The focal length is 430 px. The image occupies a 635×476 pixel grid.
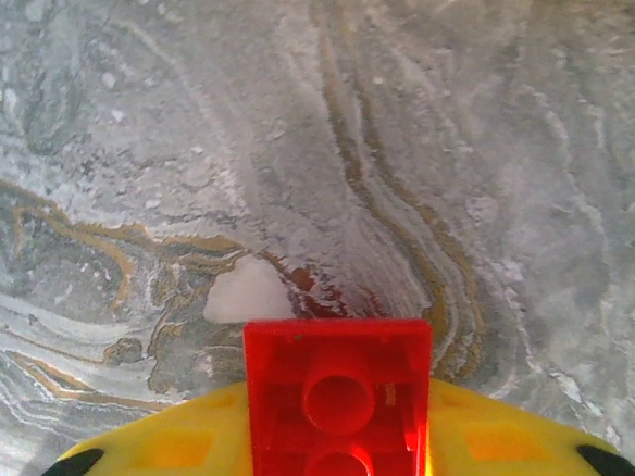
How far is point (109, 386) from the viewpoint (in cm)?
10.3

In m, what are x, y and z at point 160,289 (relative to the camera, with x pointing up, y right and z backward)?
(-0.012, -0.035, -0.097)

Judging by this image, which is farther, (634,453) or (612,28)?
(634,453)

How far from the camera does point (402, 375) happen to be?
0.253 feet

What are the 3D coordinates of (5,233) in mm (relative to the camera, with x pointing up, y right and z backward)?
(1, -69, -96)

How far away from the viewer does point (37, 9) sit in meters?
0.085

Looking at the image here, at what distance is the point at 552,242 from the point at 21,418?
133mm

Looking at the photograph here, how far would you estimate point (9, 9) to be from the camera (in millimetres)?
85

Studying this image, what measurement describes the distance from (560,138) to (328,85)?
0.159 feet

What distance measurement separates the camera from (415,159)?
8.8 centimetres

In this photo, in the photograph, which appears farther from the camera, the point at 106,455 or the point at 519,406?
the point at 519,406

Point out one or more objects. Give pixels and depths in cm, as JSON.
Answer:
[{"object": "red brick", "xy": [338, 391], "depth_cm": 7.6}]

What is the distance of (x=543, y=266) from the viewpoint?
0.300ft

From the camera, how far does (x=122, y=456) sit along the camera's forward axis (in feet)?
0.203

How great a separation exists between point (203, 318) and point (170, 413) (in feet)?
0.086

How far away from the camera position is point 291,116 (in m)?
0.087

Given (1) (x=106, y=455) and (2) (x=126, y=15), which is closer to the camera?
(1) (x=106, y=455)
